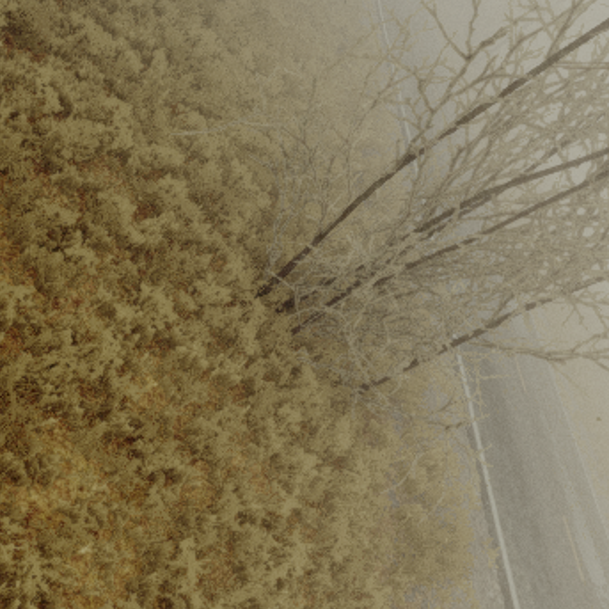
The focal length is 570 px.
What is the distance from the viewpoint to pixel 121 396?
20.2 feet

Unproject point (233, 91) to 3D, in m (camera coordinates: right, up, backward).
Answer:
(-1.46, 4.33, -11.37)

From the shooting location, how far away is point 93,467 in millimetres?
5972

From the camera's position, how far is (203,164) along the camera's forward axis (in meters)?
10.1

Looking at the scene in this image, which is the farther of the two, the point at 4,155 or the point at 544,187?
the point at 544,187

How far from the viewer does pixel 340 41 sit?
1909 centimetres

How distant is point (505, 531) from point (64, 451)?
9.52 meters

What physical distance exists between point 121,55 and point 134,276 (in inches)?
151

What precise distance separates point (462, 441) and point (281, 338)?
6.10 m

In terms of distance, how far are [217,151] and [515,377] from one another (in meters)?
11.2

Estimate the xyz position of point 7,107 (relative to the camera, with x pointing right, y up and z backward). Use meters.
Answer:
(-3.43, 2.28, -6.40)

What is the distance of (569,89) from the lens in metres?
6.61

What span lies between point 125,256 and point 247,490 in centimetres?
349

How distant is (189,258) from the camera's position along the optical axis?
8385mm

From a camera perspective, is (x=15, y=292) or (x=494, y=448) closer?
(x=15, y=292)

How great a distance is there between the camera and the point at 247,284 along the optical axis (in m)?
8.58

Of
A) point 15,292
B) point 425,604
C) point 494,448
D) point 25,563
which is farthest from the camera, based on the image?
point 494,448

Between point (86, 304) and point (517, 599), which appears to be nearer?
point (86, 304)

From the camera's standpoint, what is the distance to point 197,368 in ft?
24.7

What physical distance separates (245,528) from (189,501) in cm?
77

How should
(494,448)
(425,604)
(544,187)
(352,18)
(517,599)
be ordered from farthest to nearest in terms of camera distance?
(544,187)
(352,18)
(494,448)
(517,599)
(425,604)

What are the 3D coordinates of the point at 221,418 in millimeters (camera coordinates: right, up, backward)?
(-1066, -1423, -7178)

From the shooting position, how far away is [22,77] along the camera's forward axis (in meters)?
7.35
